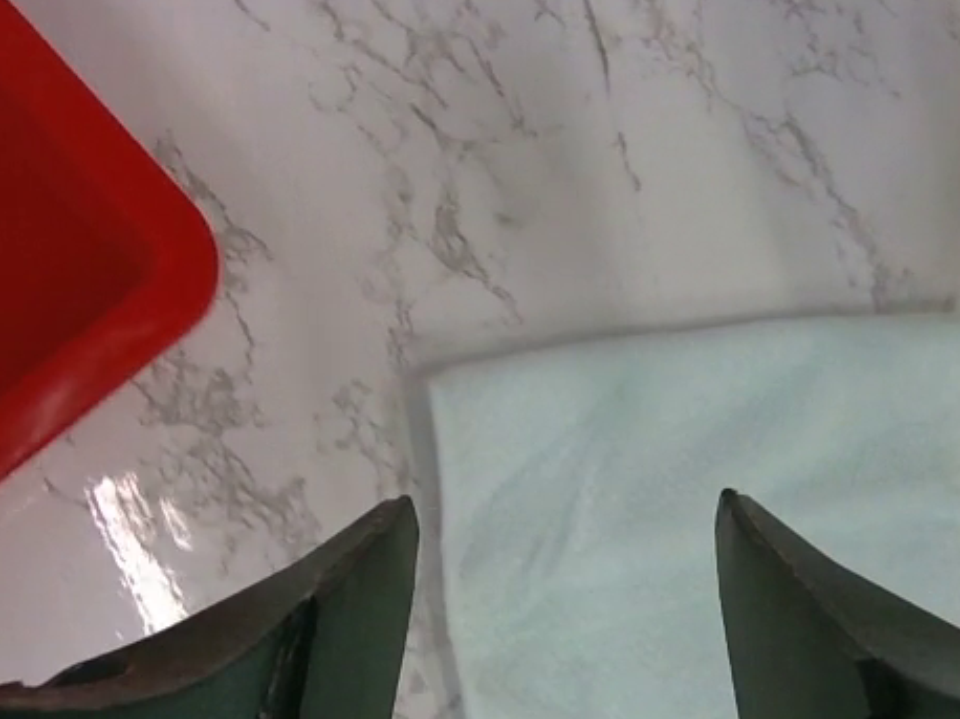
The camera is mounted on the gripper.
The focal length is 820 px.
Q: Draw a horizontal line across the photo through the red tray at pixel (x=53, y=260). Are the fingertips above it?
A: no
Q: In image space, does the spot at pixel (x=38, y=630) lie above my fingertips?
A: no
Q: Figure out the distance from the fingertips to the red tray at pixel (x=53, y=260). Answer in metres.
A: 0.187
